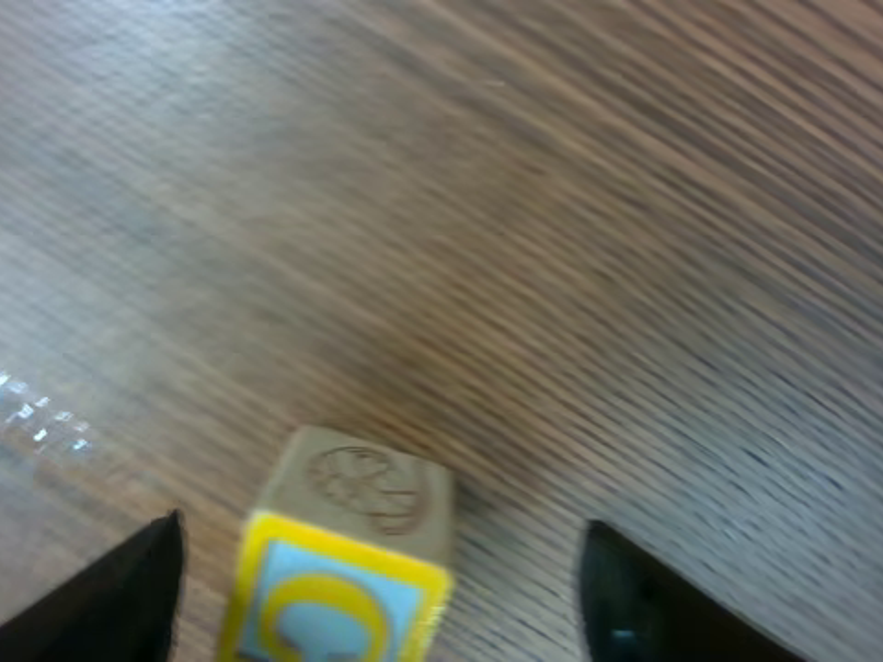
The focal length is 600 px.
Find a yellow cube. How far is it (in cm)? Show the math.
Position in the image: (343, 580)
Opposite edges: (245, 539), (451, 586)
Apparent size = sqrt((451 - 245)^2 + (586 - 539)^2) = 211 px
Physical size ≈ 2.9 cm
Distance from the camera = focal length * physical size / apparent size = 600 * 2.9 / 211 = 8.2 cm
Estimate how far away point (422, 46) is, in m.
0.091
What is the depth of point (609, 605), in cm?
8.1
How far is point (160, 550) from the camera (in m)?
0.085
